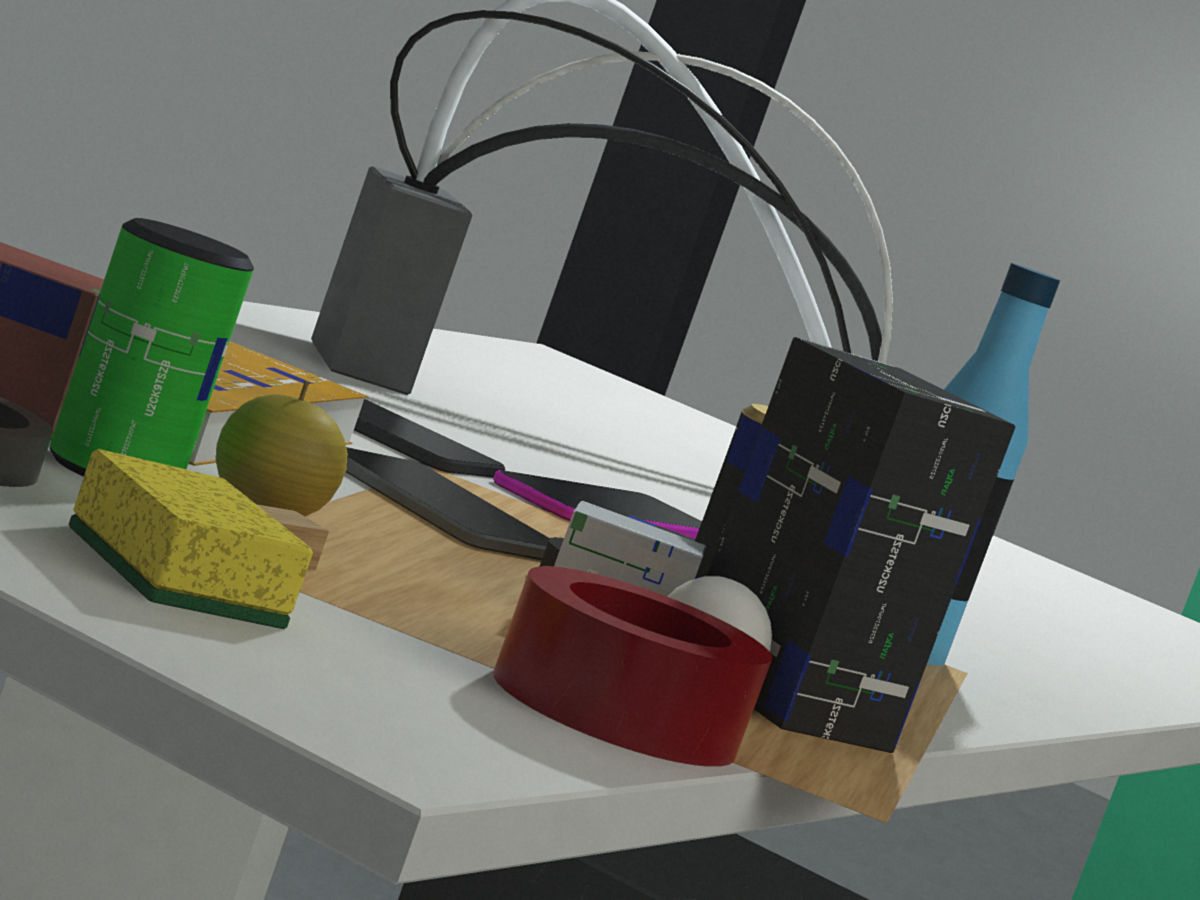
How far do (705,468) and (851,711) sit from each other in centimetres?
78.5

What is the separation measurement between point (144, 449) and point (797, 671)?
0.327m

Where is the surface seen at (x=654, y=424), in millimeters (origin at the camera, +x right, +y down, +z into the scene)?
(42, -20, 2403)

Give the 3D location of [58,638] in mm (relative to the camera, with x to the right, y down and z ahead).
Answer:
(-210, 73, 1203)

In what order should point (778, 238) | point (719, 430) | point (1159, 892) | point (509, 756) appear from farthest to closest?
point (1159, 892) → point (719, 430) → point (778, 238) → point (509, 756)

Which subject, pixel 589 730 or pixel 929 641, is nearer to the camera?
pixel 589 730

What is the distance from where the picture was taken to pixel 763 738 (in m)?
1.437

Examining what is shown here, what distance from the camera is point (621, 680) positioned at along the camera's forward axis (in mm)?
1318

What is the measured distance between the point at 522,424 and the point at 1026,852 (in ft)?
11.244

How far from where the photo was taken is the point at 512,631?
1.360m

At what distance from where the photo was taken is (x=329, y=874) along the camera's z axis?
3.916 metres

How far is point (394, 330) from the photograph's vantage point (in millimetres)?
2089

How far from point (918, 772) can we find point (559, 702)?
273 mm

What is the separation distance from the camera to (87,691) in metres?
1.195

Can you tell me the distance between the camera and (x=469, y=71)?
7.002 feet

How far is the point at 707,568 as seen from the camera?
5.294 feet

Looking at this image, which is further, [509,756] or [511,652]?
[511,652]
